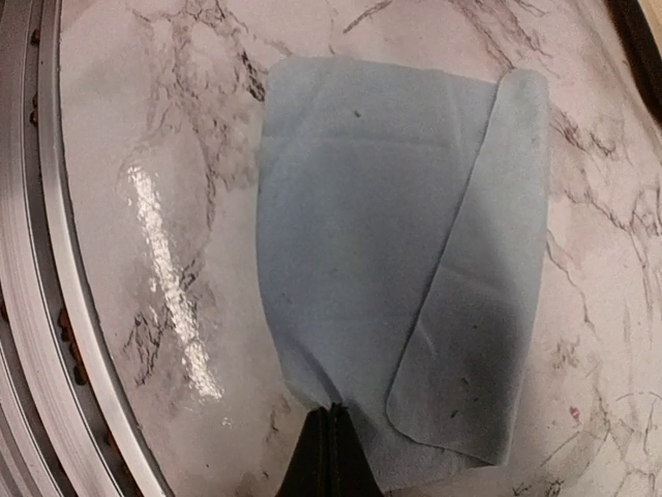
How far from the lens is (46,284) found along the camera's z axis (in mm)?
97

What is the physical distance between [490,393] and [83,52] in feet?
0.64

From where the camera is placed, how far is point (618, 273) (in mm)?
116

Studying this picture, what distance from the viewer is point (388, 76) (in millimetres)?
114

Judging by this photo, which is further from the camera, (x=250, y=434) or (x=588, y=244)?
(x=588, y=244)

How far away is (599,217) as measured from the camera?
0.387ft

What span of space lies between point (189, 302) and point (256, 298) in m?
0.02

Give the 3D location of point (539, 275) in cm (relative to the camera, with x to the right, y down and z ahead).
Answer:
(7.7, 1.0, 11.1)

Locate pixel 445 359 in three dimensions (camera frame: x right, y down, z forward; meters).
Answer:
(0.038, 0.035, 0.103)

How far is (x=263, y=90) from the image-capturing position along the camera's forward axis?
109 millimetres

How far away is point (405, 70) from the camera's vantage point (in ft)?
0.38

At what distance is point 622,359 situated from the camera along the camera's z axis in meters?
0.11

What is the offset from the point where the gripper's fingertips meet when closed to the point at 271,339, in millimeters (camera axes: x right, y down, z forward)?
(-16, -25, 6)

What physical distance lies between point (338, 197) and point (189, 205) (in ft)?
0.15

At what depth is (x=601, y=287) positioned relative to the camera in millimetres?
114

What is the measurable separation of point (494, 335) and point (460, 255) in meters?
0.03

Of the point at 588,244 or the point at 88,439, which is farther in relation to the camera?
the point at 588,244

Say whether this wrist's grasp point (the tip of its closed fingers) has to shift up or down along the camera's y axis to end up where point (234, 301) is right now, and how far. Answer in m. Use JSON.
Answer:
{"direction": "up", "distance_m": 0.036}

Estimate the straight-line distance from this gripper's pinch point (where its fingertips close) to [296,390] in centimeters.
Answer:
1.4

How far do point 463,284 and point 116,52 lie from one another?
149mm

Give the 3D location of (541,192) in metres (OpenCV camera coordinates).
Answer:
(0.081, -0.020, 0.115)

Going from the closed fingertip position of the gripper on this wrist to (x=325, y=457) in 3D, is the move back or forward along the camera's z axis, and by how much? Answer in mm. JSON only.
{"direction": "back", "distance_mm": 22}

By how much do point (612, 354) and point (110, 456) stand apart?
0.20 metres

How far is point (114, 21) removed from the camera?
107mm
